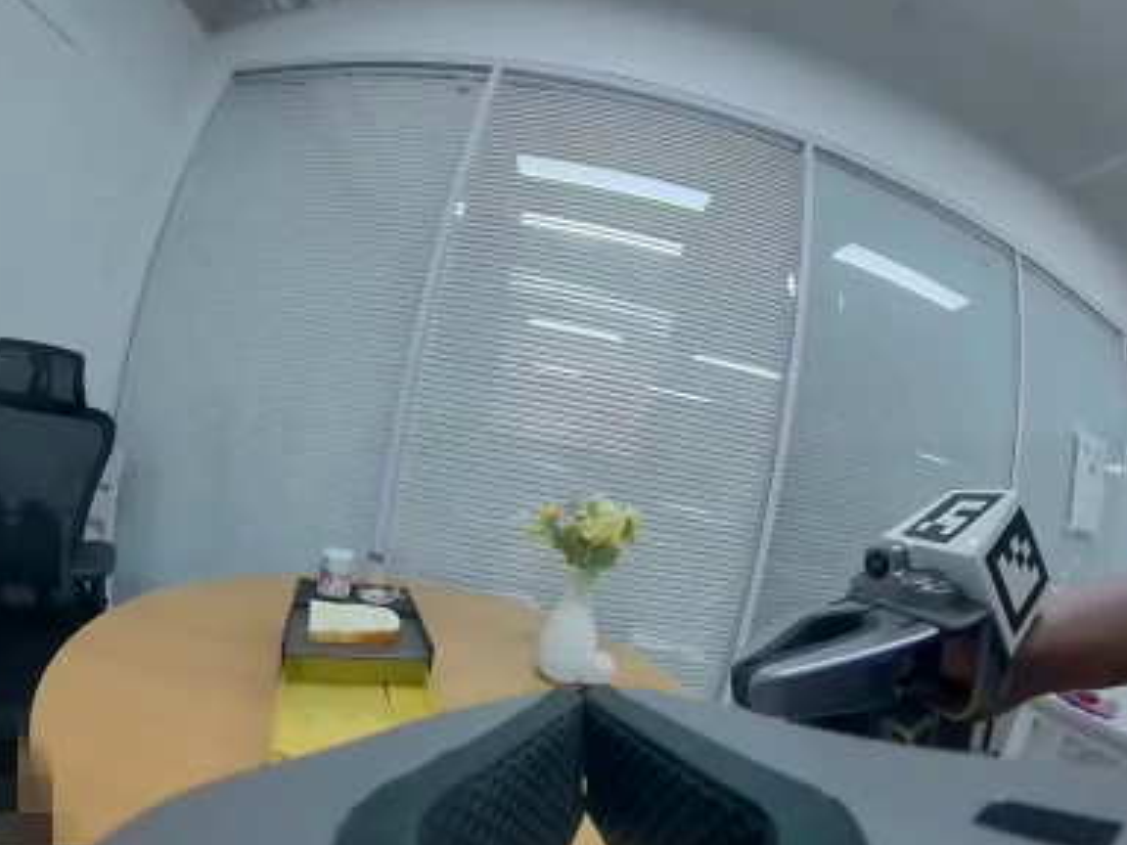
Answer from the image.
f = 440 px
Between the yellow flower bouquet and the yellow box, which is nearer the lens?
The yellow box

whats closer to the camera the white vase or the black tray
The black tray

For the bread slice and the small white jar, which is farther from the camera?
The small white jar

